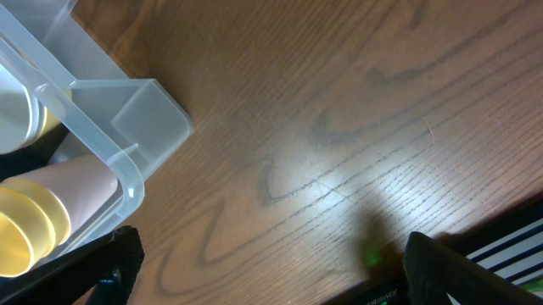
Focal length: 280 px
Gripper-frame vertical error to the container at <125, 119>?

2.3 centimetres down

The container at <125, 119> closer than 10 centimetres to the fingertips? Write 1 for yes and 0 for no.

0

